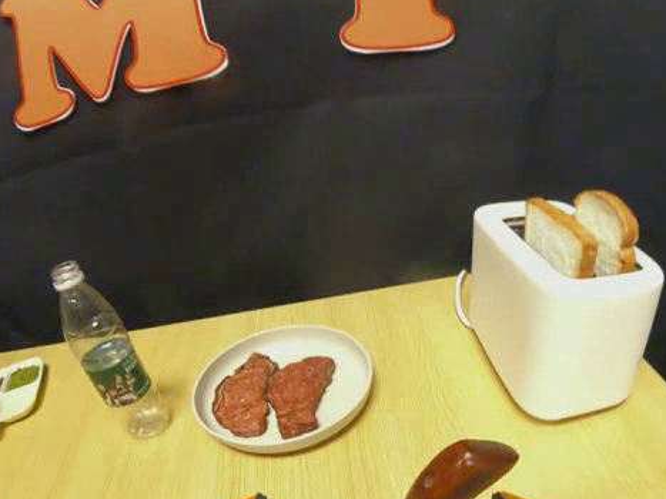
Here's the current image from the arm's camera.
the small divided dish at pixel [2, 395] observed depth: 53 centimeters
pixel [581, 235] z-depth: 32 centimeters
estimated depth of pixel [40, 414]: 50 centimeters
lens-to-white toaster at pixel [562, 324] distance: 31 centimeters
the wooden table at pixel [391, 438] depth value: 38 centimeters
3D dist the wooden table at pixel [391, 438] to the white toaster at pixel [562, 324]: 20 centimeters
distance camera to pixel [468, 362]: 47 centimeters
